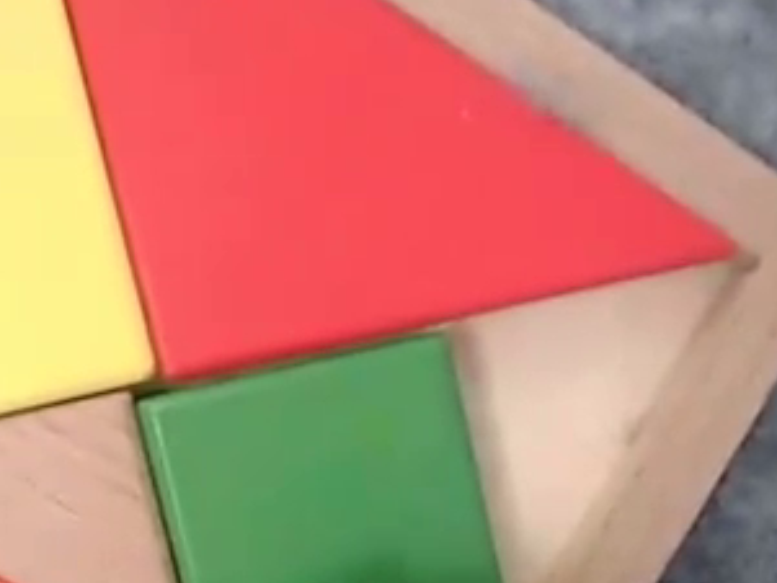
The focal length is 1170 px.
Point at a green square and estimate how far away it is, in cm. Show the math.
Position in the image: (321, 483)
Edges: (172, 550), (479, 480)
Size in the image = √((479 - 172)² + (550 - 480)²) = 315 px
Physical size ≈ 3.5 cm
Distance = focal length × physical size / size in the image = 1170 × 3.5 / 315 = 13.0 cm
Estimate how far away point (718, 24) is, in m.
0.147
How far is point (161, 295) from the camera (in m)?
0.127
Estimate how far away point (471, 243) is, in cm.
13.1
